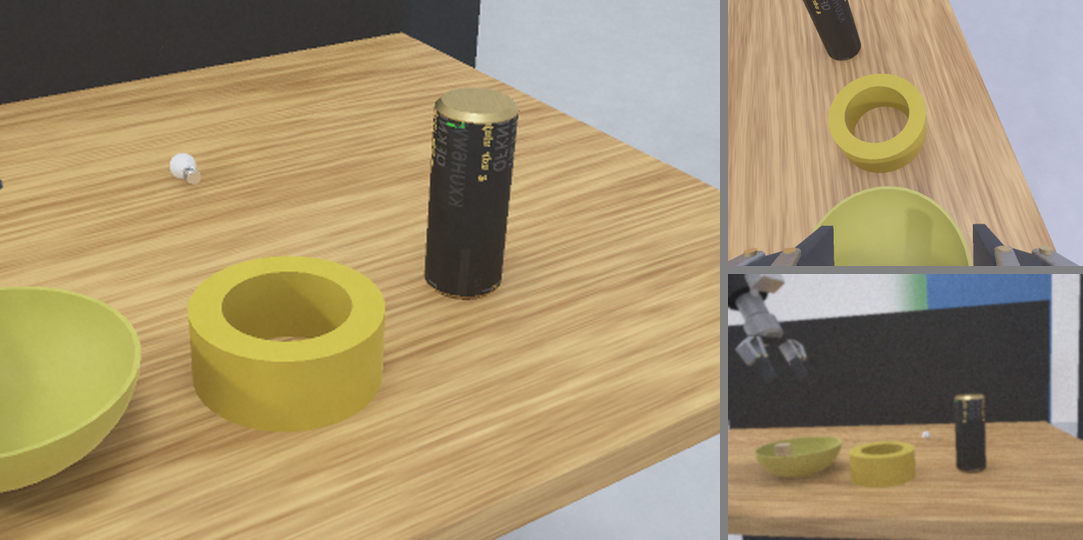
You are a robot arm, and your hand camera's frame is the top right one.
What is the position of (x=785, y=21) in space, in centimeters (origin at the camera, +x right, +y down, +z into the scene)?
(-19.9, -18.7, 47.7)

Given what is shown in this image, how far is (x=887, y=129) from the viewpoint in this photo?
374 millimetres

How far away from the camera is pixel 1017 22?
1388 millimetres

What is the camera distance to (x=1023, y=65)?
50.06 inches

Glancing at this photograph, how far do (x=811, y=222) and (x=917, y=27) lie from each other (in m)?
0.324

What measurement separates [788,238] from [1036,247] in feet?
0.899

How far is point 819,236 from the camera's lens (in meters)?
0.130

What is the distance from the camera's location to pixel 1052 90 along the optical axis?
1204 millimetres

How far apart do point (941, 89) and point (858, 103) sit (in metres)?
0.118

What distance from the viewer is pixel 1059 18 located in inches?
54.38

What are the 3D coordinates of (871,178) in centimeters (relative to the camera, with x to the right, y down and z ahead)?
(-4.1, 5.5, 34.7)

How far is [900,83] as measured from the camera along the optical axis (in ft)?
1.137

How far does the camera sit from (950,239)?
0.282 meters

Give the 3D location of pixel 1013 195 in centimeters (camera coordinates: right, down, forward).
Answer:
(12.5, 7.2, 32.5)

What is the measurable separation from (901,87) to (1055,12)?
1.414 m

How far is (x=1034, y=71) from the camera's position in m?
1.253
